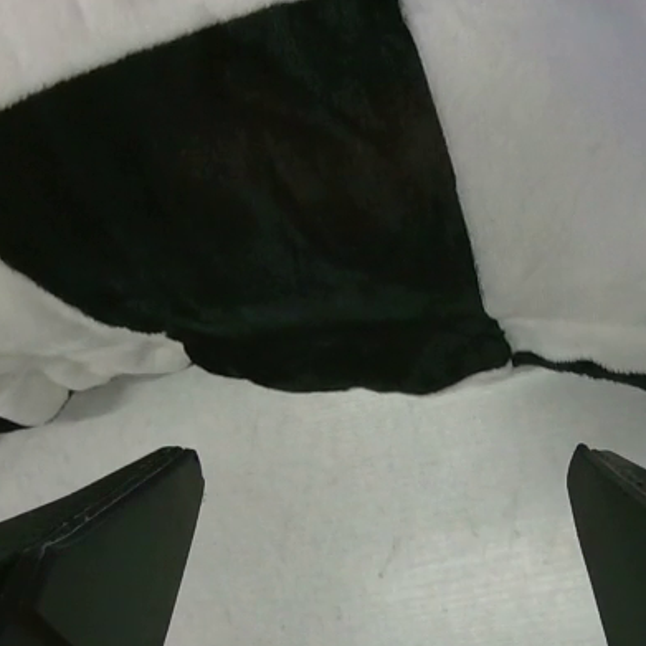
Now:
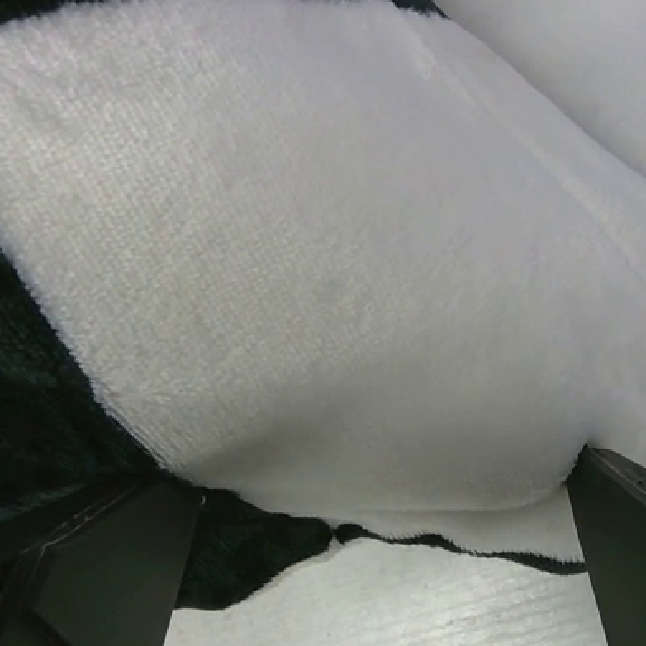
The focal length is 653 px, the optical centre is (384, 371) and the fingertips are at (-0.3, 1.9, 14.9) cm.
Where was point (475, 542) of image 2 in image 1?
[616, 365]
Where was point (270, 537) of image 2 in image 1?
[471, 348]
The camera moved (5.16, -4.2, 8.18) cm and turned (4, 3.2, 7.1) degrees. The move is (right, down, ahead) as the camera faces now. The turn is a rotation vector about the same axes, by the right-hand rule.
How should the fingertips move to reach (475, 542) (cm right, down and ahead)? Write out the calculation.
Same point in image 1: (616, 365)
Lens distortion: small
Corrected for the turn = (616, 365) rotated by (-4, -3.2, -7.1) degrees = (576, 384)
Disparity in y = 384 - 542 = -158 px
Pixels from centre = 384 - 371 = 13 px
Depth = (focal length × move down - pixels from centre × move ahead) / disparity = (653 × (-4.2) - 13 × 8.18) / (-158) = (-2742.6 - 106.34) / (-158) = -2848.94 / (-158) = 18.0 cm
Right of the camera = (x - centre x) × depth / focal length = (475 - 384) × 18.0 / 653 = 2.5 cm
Down from the camera = (y - centre y) × depth / focal length = (542 - 371) × 18.0 / 653 = 4.7 cm
From the fingertips = (right, down, depth) - fingertips = (2.5, 4.7, 18.0) - (-0.3, 1.9, 14.9) = (2.8, 2.8, 3.1) cm
Is that point where the fingertips would close? no
